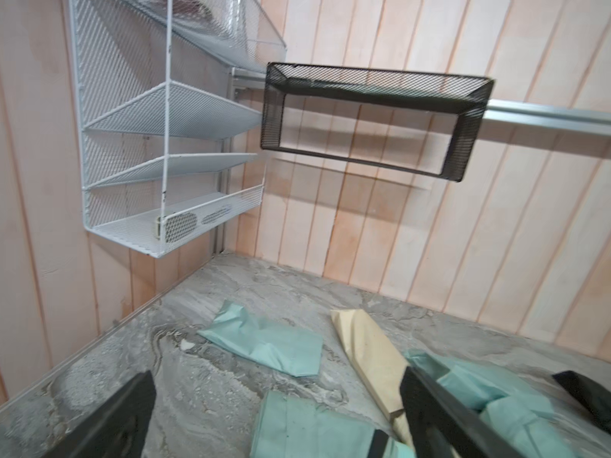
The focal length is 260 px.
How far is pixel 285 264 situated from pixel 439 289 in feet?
1.14

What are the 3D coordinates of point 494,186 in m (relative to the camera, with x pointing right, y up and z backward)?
(0.354, 0.076, -0.534)

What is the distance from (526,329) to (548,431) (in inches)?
13.43

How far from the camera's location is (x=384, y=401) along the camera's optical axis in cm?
31.8

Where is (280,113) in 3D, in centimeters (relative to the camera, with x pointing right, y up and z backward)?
(-5.5, 21.8, -52.3)

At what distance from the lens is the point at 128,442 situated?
0.07 m

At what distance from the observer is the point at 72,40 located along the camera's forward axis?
25.3cm

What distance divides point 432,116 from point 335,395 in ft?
1.58

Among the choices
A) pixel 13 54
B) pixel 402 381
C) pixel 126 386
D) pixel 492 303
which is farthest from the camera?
pixel 492 303

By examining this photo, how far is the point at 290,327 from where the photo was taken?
15.83 inches

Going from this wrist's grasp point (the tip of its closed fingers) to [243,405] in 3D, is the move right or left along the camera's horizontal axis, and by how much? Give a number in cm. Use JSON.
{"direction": "left", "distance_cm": 6.2}

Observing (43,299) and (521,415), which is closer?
(43,299)

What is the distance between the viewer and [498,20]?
475 millimetres

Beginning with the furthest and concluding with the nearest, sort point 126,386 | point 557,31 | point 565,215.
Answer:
point 565,215 → point 557,31 → point 126,386

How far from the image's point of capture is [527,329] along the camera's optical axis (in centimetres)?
57.3

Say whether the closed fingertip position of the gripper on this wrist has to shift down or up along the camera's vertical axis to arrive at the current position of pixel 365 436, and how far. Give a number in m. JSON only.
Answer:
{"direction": "down", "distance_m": 0.138}

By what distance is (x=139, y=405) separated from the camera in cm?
7.8

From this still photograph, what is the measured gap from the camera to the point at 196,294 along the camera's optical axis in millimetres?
452

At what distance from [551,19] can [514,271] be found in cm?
40.6

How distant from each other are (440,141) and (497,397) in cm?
39.4

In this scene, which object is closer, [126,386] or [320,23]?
[126,386]

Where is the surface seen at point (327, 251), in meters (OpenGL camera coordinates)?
(0.046, -0.051, -0.620)

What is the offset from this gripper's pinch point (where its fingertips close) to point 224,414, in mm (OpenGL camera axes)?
(-80, -140, -178)

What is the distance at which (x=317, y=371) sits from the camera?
34.3 centimetres

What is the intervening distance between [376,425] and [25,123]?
0.48 metres

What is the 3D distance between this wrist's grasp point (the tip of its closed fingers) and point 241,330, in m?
0.30

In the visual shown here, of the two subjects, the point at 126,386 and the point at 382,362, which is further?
the point at 382,362
